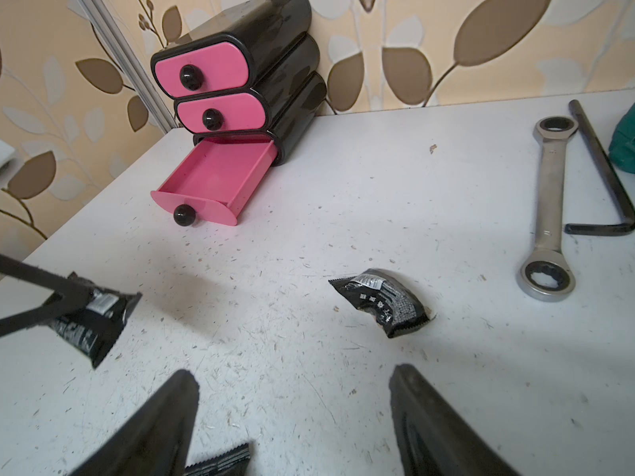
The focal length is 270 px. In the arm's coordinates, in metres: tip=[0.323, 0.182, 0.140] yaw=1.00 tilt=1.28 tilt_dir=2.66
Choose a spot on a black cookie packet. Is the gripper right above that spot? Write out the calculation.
Black cookie packet: pixel (376, 294)
Spot straight below the gripper: (349, 455)
Error right in the image ≈ 0.043 m
Error up in the image ≈ 0.096 m
Image right, in the arm's axes = (cos(yaw), sin(yaw)) = (cos(1.00), sin(1.00)) = (0.540, 0.841)
Image up, in the arm's axes = (-sin(yaw), cos(yaw)) = (-0.841, 0.540)
Move = error right · image right + error up · image up = 0.043 · (0.540, 0.841) + 0.096 · (-0.841, 0.540) = (-0.058, 0.088) m
Goal = tip + move = (0.323, 0.182) + (-0.058, 0.088) = (0.265, 0.270) m
Length of the move = √((-0.058)² + 0.088²) = 0.105 m
Lined up (within 0.02 m)? 0.105 ≥ 0.02, so no
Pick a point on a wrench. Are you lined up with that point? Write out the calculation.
Wrench: pixel (553, 131)
Spot straight below the gripper: (349, 455)
Error right in the image ≈ 0.281 m
Error up in the image ≈ 0.266 m
Image right, in the arm's axes = (cos(yaw), sin(yaw)) = (cos(1.00), sin(1.00)) = (0.540, 0.841)
Image up, in the arm's axes = (-sin(yaw), cos(yaw)) = (-0.841, 0.540)
Move = error right · image right + error up · image up = 0.281 · (0.540, 0.841) + 0.266 · (-0.841, 0.540) = (-0.072, 0.380) m
Goal = tip + move = (0.323, 0.182) + (-0.072, 0.380) = (0.251, 0.562) m
Length of the move = √((-0.072)² + 0.380²) = 0.387 m
Lined up (within 0.02 m)? 0.387 ≥ 0.02, so no
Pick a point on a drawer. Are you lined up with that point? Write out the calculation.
Drawer: pixel (244, 110)
Spot straight below the gripper: (349, 455)
Error right in the image ≈ -0.077 m
Error up in the image ≈ 0.363 m
Image right, in the arm's axes = (cos(yaw), sin(yaw)) = (cos(1.00), sin(1.00)) = (0.540, 0.841)
Image up, in the arm's axes = (-sin(yaw), cos(yaw)) = (-0.841, 0.540)
Move = error right · image right + error up · image up = -0.077 · (0.540, 0.841) + 0.363 · (-0.841, 0.540) = (-0.347, 0.131) m
Goal = tip + move = (0.323, 0.182) + (-0.347, 0.131) = (-0.024, 0.313) m
Length of the move = √((-0.347)² + 0.131²) = 0.371 m
Lined up (within 0.02 m)? 0.371 ≥ 0.02, so no
